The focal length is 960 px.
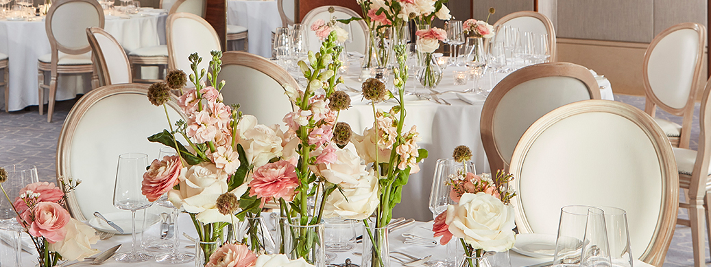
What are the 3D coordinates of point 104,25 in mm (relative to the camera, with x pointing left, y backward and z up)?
(2080, -7794, 906)

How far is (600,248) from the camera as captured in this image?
4.77ft

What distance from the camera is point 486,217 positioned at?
4.23 feet

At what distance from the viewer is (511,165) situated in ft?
7.64

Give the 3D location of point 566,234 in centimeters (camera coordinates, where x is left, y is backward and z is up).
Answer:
(-32, -151, -16)

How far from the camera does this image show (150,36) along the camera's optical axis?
8.69m

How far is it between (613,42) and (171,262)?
7.83 metres

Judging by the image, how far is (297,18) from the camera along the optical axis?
8008mm

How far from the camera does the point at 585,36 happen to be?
9.32 m

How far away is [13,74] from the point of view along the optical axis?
7.86 meters

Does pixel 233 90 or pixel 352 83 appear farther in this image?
pixel 352 83

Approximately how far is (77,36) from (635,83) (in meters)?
4.96

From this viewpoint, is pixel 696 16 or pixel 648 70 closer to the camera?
pixel 648 70

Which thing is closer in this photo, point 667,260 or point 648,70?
point 667,260

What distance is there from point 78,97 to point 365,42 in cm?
350

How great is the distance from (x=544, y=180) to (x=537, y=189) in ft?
0.09

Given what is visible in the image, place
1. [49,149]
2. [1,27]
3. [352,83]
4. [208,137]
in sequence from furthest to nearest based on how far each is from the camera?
[1,27] → [49,149] → [352,83] → [208,137]

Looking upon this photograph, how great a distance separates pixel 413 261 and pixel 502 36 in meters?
3.23

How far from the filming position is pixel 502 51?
4.98m

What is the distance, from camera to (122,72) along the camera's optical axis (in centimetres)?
611

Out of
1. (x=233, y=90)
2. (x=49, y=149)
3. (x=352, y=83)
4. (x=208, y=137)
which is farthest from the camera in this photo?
(x=49, y=149)

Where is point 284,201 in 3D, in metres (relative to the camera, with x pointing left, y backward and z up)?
(0.09, -1.24, -0.09)

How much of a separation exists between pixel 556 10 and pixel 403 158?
8399mm
